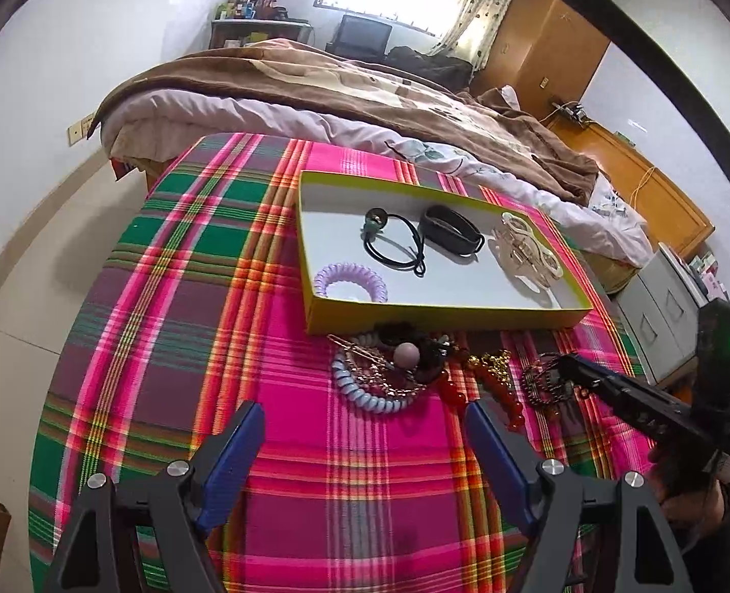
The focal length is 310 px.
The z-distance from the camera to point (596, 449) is 18.7 centimeters.
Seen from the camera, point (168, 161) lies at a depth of 56.1 centimeters.
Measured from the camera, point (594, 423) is 20.5 centimeters away.
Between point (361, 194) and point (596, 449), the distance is 31.6 centimeters.
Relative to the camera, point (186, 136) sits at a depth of 54.2 centimeters.
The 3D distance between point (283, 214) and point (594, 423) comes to 33.3 centimeters.
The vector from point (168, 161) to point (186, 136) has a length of 7.4 centimeters.
